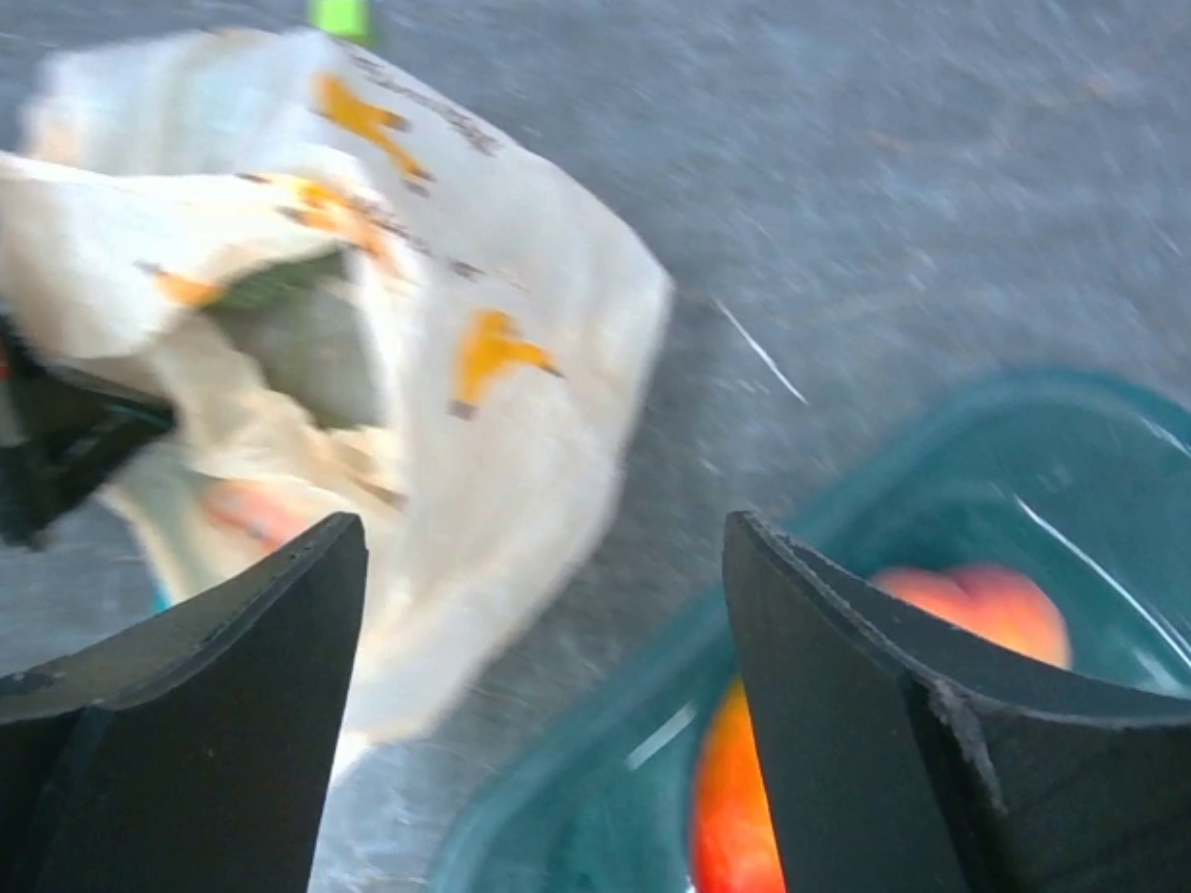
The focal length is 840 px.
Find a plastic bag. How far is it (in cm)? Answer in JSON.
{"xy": [292, 247], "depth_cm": 28.7}
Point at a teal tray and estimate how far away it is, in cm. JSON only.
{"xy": [1058, 477], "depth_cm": 39.4}
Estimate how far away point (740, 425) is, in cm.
41.0
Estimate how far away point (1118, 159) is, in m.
0.432
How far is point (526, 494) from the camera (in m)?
0.256
